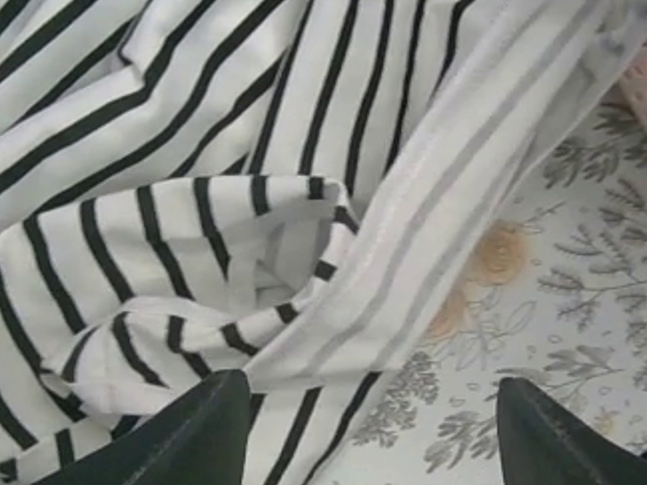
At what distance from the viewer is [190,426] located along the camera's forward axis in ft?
0.37

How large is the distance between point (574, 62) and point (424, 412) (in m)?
0.15

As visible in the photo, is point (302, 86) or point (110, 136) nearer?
point (110, 136)

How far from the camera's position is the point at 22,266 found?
0.828ft

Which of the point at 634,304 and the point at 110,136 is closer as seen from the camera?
the point at 110,136

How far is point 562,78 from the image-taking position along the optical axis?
0.944 ft

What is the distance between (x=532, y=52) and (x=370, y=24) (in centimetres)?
6.3

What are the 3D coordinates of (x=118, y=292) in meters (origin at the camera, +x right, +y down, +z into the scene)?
(-0.066, 0.016, 0.258)

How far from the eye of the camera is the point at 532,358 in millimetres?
353

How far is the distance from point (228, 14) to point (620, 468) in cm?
24.1

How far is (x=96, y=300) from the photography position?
0.26 meters

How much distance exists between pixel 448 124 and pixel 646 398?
18.4cm

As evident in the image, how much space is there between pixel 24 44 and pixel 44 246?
0.242 feet

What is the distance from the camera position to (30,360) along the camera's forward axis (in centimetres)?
25.3

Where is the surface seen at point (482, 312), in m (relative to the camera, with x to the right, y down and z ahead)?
(0.072, 0.032, 0.349)

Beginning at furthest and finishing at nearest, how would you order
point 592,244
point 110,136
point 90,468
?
1. point 592,244
2. point 110,136
3. point 90,468

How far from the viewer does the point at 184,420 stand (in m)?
0.12

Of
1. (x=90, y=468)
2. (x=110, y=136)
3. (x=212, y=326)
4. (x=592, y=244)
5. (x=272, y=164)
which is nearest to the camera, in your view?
(x=90, y=468)

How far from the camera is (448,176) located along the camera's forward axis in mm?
290

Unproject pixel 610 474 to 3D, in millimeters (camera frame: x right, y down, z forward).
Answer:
(35, 28, 90)

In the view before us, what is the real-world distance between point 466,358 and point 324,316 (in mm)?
111

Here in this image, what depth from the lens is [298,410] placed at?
28.0 cm
